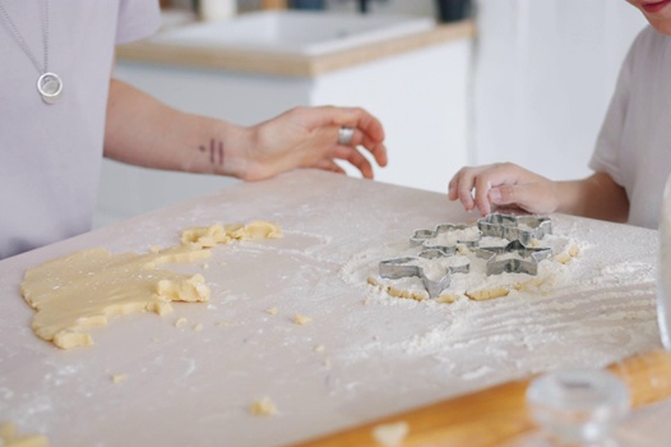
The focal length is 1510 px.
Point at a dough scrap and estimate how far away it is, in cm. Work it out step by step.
Position in the image: (120, 284)
Opposite edges: (36, 312), (278, 233)
Apparent span = √((278 − 36)² + (312 − 233)²) = 255 px
Real span ≈ 22.5 cm
Depth = focal length × real span ÷ apparent span = 1510 × 22.5 ÷ 255 = 133.2 cm
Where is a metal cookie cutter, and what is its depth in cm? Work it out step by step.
Position in the image: (419, 271)
Opposite edges: (380, 266), (470, 270)
Apparent span = √((470 − 380)² + (270 − 266)²) = 90 px
Real span ≈ 7.9 cm
Depth = focal length × real span ÷ apparent span = 1510 × 7.9 ÷ 90 = 132.5 cm
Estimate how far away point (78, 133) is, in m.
1.638
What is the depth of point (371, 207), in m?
1.534
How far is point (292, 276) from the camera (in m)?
1.356
